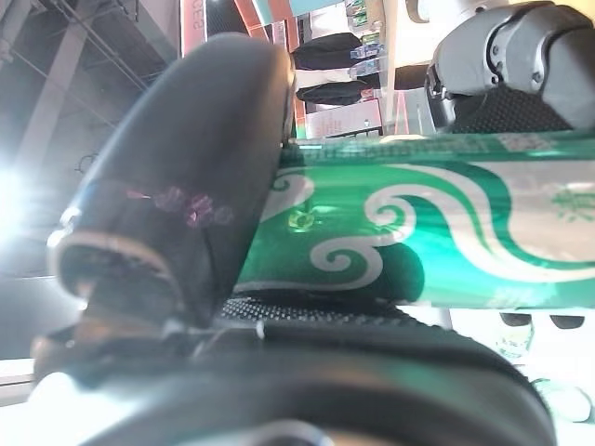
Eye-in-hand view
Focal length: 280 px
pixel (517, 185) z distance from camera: 2.9 inches
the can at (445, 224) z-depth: 2.9 inches
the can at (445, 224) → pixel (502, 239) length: 0.6 inches
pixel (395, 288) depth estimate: 2.9 inches
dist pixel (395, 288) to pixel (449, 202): 1.0 inches
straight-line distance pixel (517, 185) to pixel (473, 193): 0.5 inches
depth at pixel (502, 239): 2.9 inches
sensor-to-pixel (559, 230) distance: 2.8 inches
